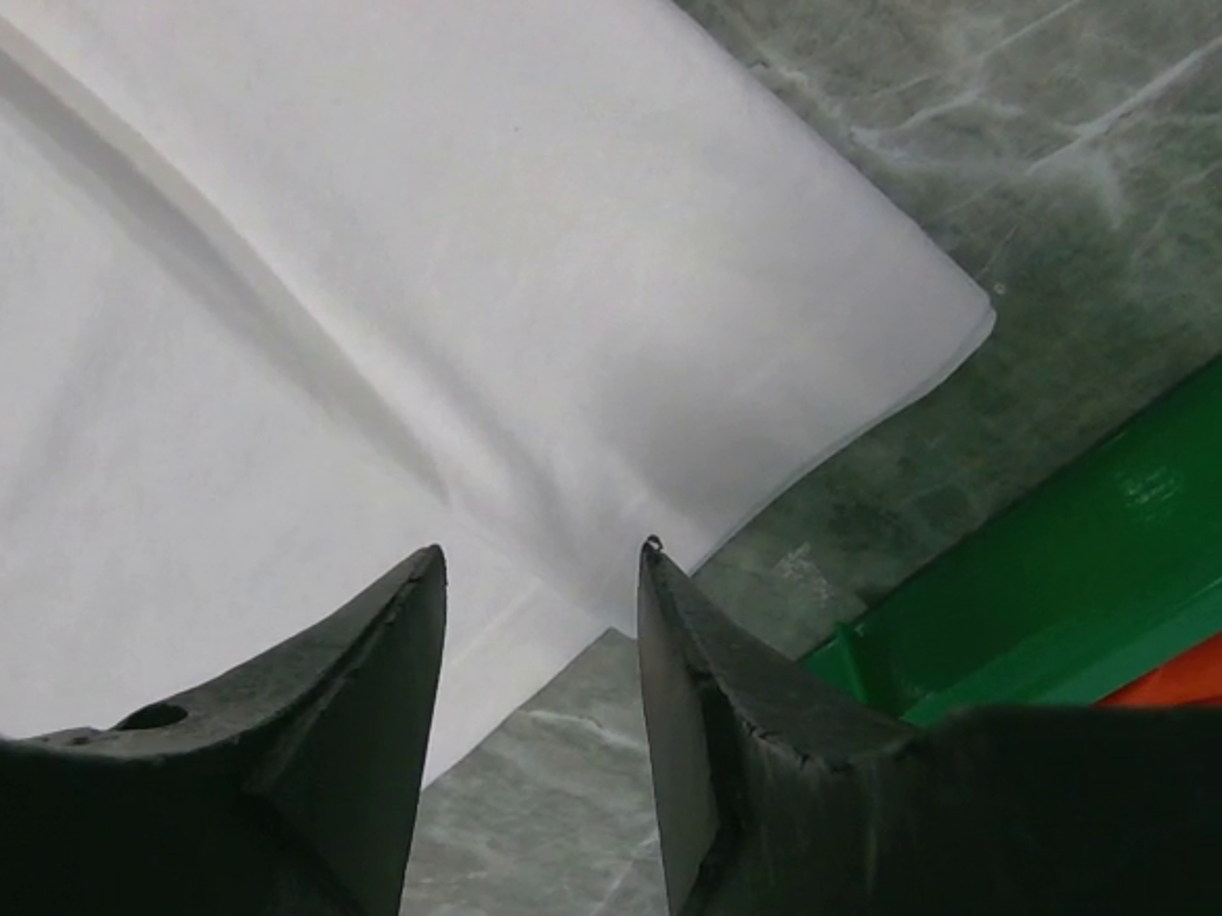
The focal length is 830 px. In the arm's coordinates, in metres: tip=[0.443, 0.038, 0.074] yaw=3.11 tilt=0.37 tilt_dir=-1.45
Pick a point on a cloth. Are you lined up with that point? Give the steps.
Cloth: at (300, 281)
Where the gripper would land: (563, 424)
Offset right in the image: about -0.059 m
Offset up in the image: about 0.035 m
Image right, in the arm's axes = (cos(yaw), sin(yaw)) = (cos(3.11), sin(3.11)) = (-1.000, 0.032)
Image up, in the arm's axes = (-sin(yaw), cos(yaw)) = (-0.032, -1.000)
Move = offset right * image right + offset up * image up = -0.059 * (-1.000, 0.032) + 0.035 * (-0.032, -1.000) = (0.058, -0.037) m
Goal = tip + move = (0.443, 0.038) + (0.058, -0.037) = (0.501, 0.001) m
Length of the move = sqrt(0.058^2 + (-0.037)^2) = 0.069 m
Lined up (within 0.02 m)? 0.069 >= 0.02, so no
